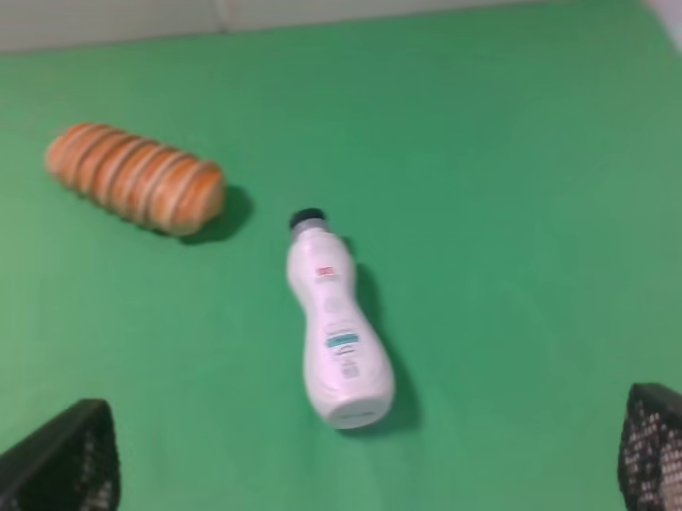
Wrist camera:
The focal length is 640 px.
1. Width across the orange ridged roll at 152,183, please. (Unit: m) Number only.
0.059
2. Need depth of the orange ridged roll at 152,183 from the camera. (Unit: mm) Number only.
441
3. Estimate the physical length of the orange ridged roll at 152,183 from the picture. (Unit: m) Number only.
0.138
